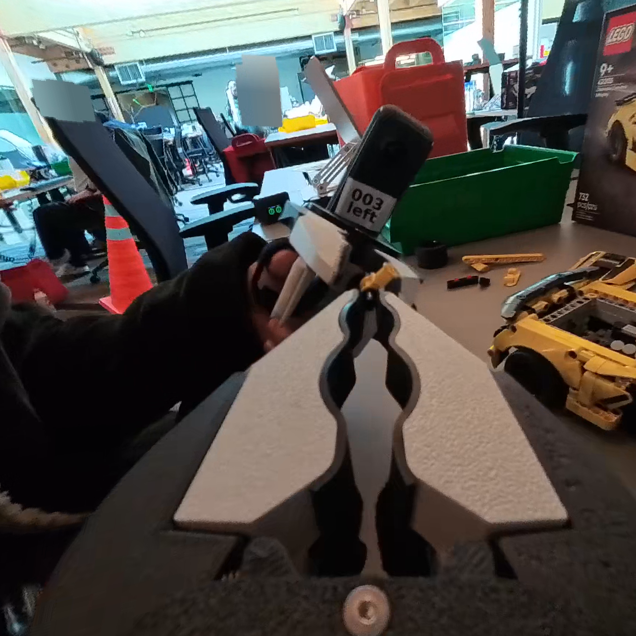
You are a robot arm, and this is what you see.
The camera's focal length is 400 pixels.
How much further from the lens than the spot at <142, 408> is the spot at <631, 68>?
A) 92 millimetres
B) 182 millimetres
A)
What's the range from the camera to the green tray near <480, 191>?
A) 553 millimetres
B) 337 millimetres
A)
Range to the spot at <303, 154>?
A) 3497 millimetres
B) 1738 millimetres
A)
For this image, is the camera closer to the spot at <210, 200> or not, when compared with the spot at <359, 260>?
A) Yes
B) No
B)
